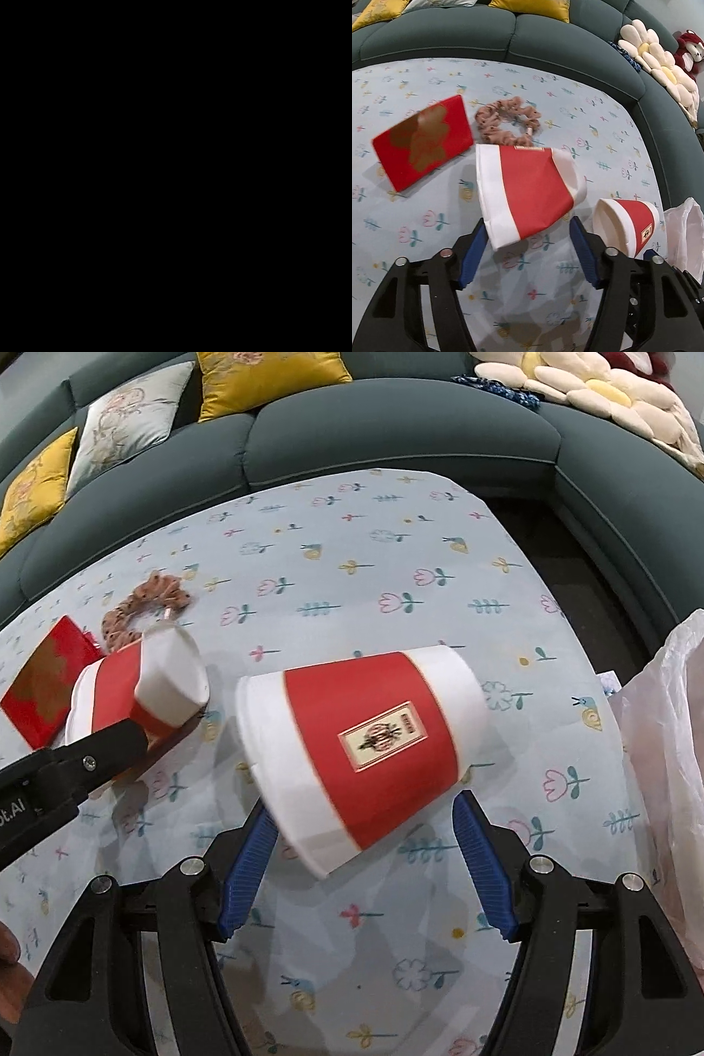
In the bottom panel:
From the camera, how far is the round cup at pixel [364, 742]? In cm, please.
~11.2 centimetres

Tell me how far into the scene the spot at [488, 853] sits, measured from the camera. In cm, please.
~8.0 centimetres

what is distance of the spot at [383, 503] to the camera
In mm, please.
~233 millimetres

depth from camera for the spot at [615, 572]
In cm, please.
~48.5 centimetres

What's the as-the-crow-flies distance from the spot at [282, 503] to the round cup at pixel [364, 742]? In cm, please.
~24.3 centimetres

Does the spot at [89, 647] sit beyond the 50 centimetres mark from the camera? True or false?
False

